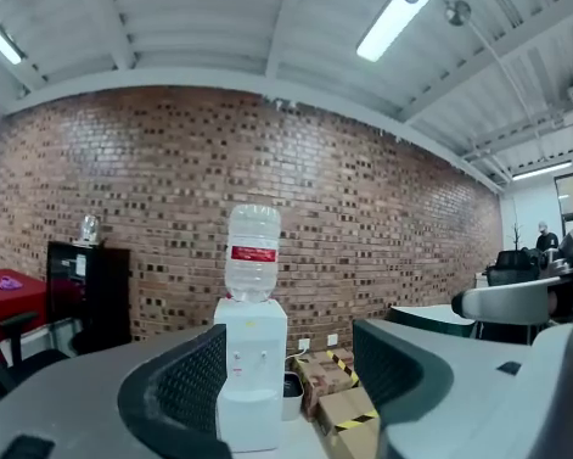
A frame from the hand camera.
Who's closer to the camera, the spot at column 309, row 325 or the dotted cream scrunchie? dotted cream scrunchie not found
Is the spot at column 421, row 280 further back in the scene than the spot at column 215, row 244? yes
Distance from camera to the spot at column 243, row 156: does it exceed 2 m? no
